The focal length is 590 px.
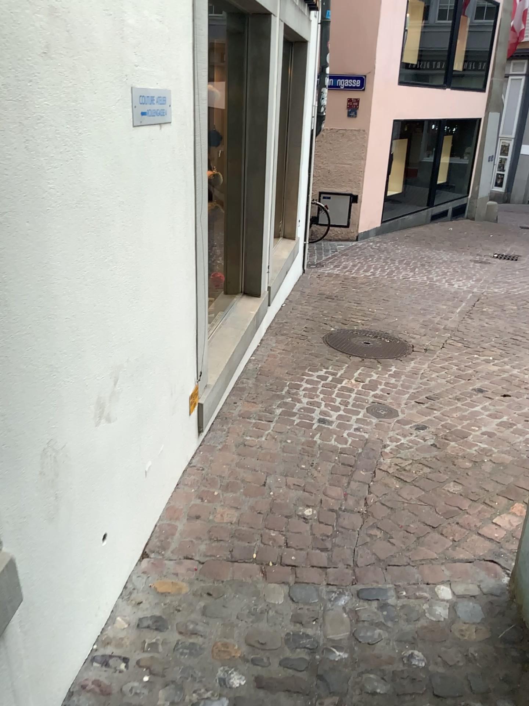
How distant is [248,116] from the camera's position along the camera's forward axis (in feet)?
13.4

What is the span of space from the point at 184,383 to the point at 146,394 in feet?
2.03

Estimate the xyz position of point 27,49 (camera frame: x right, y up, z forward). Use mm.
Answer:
(-469, 587, 1165)

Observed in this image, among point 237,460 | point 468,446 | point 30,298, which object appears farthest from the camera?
point 468,446

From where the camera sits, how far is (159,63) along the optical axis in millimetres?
1955

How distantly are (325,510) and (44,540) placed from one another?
57.8 inches

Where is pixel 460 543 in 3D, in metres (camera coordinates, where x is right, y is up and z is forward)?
(0.80, -0.80, 2.38)

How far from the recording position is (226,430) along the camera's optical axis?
3205 mm

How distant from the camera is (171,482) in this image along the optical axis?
2.60 m

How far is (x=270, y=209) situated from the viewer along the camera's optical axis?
14.4 feet

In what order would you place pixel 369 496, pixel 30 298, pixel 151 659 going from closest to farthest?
pixel 30 298, pixel 151 659, pixel 369 496

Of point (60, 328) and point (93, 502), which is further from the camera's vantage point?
point (93, 502)

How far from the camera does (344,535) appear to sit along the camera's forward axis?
244 centimetres

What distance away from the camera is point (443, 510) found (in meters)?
2.59

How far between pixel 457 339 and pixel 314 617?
345 cm

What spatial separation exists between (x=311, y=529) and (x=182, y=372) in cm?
90

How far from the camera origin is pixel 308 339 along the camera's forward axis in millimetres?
4777

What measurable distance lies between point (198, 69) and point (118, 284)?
103 cm

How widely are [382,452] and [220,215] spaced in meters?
2.24

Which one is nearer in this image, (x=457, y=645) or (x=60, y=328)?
(x=60, y=328)

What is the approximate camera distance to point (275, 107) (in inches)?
160

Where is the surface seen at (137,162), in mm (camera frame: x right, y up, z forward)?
(-393, 571, 1833)

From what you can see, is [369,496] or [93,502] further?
[369,496]
